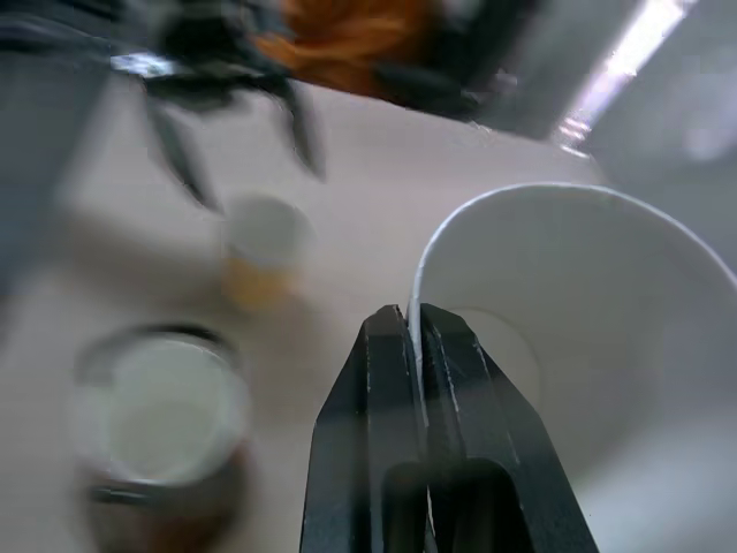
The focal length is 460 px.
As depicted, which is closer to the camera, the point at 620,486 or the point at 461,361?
the point at 461,361

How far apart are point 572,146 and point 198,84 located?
35.90 inches

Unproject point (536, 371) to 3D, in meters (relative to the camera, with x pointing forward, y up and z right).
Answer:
(0.156, -0.033, 0.059)

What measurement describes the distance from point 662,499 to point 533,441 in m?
0.081

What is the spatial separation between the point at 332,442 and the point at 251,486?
0.281 m

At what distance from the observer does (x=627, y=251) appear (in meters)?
0.120

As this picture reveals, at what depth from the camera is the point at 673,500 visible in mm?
112

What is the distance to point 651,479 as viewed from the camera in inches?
4.66

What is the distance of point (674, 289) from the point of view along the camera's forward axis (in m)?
0.118

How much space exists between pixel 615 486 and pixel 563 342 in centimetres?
4.4

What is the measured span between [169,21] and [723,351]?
0.278 metres

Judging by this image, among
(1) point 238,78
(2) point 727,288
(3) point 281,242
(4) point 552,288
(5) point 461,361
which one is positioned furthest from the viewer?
(3) point 281,242

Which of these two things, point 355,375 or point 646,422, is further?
point 646,422

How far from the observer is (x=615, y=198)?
0.112 meters

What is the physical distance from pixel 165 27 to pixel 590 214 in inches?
9.34

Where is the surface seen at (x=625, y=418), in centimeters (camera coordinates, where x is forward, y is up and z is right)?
(13.1, -4.2, 7.7)

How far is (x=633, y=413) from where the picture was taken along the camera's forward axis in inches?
5.11

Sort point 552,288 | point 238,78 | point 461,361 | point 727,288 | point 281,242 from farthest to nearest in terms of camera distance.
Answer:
point 281,242, point 238,78, point 552,288, point 727,288, point 461,361

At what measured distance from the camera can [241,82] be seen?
0.260m

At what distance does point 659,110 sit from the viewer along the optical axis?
2.963 feet

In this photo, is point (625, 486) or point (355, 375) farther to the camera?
point (625, 486)

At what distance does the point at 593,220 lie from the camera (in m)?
0.117

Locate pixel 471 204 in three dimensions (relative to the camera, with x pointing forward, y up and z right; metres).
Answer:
(0.102, 0.016, 0.024)
